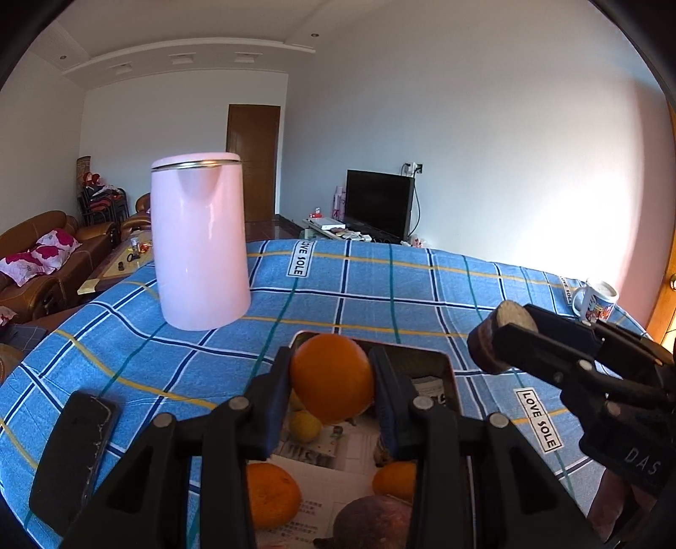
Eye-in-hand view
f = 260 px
### Which of the open tin box seen at (x=451, y=380) or the pink kettle seen at (x=200, y=245) is the shorter distance from the camera?
The open tin box

### What's nearer the camera in this picture, the point at (x=385, y=219) or the counter seen at (x=380, y=295)?
The counter seen at (x=380, y=295)

### How distant is the counter seen at (x=380, y=295) from the open tin box seen at (x=451, y=380)?
22.1 centimetres

### Give me the difference in range between the point at (x=363, y=150) and the point at (x=361, y=495), the first being farther.
197.1 centimetres

### Which of the point at (x=451, y=423) or the point at (x=429, y=188) is the shorter distance from the camera?
The point at (x=451, y=423)

